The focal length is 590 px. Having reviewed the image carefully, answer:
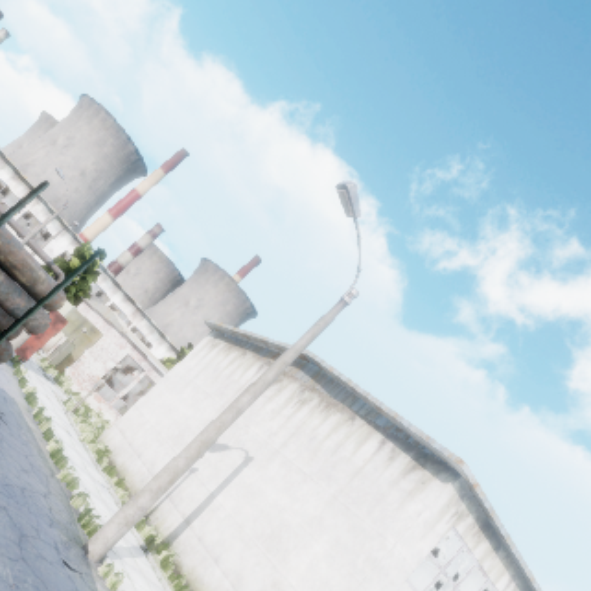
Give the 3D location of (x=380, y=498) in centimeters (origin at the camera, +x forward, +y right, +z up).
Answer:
(1660, 241, -591)

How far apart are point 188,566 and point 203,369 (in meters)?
10.4

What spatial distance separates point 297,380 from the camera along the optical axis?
74.9 ft

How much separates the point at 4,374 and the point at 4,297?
59.6 ft

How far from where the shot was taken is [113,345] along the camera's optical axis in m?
37.8

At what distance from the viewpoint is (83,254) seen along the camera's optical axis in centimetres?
5100

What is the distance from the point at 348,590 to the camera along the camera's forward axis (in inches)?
583

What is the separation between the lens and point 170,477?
43.1 feet

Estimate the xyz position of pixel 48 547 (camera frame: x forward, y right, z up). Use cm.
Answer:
(1091, -490, -502)

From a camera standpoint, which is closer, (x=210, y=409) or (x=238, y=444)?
(x=238, y=444)

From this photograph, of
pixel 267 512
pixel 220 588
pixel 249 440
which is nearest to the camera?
pixel 220 588

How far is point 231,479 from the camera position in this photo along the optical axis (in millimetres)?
20372

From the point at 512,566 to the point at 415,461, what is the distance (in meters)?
5.33

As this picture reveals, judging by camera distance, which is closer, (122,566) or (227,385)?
(122,566)

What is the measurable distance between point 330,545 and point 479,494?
4.38 metres

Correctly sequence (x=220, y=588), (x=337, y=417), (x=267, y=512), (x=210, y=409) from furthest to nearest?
(x=210, y=409)
(x=337, y=417)
(x=267, y=512)
(x=220, y=588)

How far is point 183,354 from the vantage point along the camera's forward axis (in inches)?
2279

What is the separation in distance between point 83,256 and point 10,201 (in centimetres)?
3502

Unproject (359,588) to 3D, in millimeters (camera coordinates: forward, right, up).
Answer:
(14863, 1677, -7761)

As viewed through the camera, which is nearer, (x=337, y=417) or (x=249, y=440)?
(x=337, y=417)

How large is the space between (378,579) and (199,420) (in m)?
11.2

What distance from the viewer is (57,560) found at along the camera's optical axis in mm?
10750

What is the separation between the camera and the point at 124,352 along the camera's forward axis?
1469 inches
